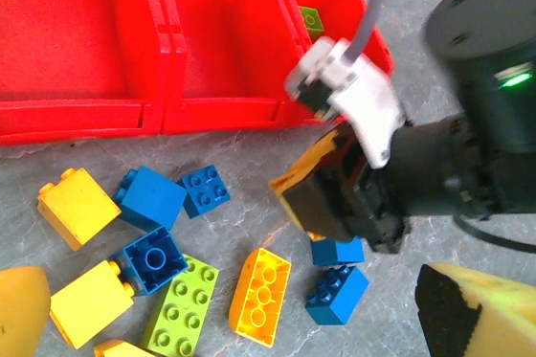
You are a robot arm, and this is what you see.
Along the viewing direction, how far away is the blue brick at (150, 198)? I need it in millimeters. Just the number. -> 257
Any idea how wide the orange brick at (260, 281) is? I need it in millimeters. Just the number. -> 37
Looking at this picture, how long is the orange brick at (260, 281)? I need it in millimeters. Just the number. -> 64
dist the green brick at (181, 305) to the bins at (162, 110)? I need it in millimeters. Just the number. -> 135
Depth of the bins from the viewer? I need it in millimeters. Just the number. -> 271
